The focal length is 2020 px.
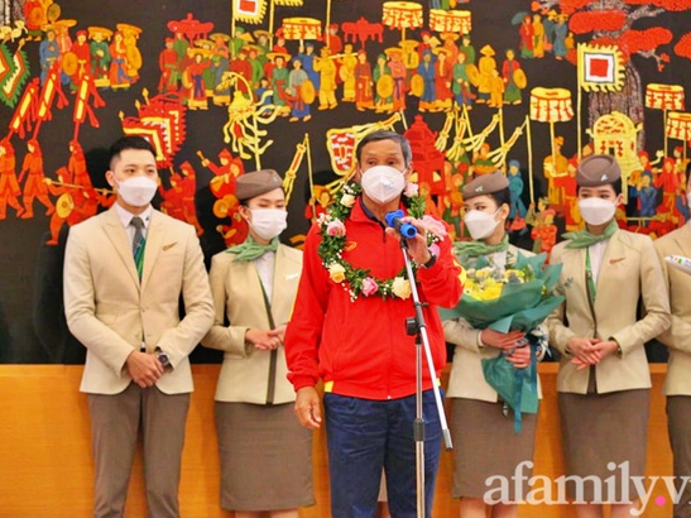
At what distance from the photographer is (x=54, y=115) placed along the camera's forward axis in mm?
11176

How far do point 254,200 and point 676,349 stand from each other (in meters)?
2.43

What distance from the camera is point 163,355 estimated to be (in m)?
10.2

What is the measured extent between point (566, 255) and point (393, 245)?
12.4 feet

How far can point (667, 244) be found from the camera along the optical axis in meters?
11.3

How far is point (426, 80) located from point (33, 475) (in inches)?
127

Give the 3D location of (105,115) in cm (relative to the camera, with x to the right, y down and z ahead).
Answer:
(-133, -80, 1125)

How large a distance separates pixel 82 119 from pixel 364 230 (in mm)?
3926

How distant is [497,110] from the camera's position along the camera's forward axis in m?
12.0

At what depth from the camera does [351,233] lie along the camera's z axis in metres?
7.66

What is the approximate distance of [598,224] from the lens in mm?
11076

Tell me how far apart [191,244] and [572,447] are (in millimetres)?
2383

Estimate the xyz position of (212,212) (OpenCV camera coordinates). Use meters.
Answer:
(-0.75, -0.26, 11.42)

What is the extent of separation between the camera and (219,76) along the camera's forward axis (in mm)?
11458

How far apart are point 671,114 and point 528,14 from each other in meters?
1.09

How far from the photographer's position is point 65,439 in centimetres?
1094

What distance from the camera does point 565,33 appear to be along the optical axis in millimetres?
12142

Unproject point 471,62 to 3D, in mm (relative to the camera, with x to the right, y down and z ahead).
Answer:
(744, -1157, 11923)
